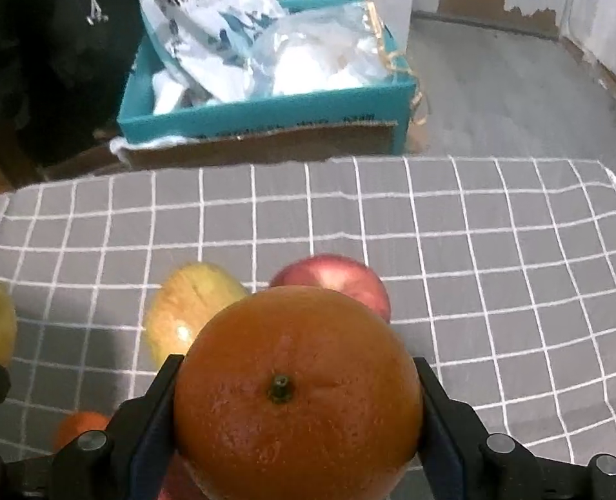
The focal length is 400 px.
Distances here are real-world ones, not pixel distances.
1. Distance of point (306,424) relative to point (202,287)? Answer in a sentence.
The distance is about 14.2 cm.
2. What depth would a depth sensor at the camera report for point (139,315)? Answer in a sentence.
The camera is 26.2 cm from point (139,315).
3. 57 cm: is point (593,281) farther than that from the camera?
no
4. Roughly how far is point (380,25) from point (593,281) in the actual scene? Answer in a sentence.
I'd say 31.8 cm.
